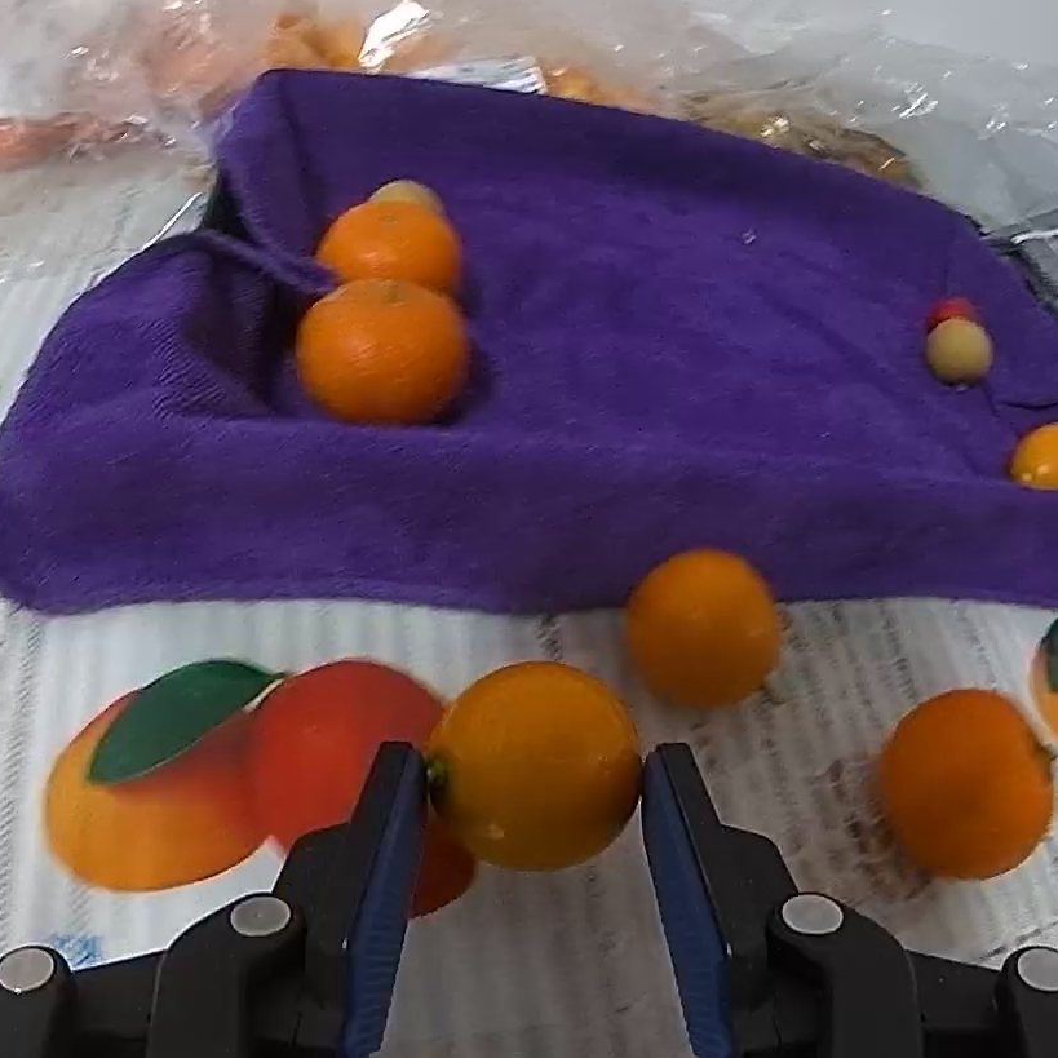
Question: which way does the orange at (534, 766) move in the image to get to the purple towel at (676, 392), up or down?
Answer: up

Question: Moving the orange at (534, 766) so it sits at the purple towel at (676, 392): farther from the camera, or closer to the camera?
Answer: farther

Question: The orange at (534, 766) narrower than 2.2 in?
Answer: Yes.

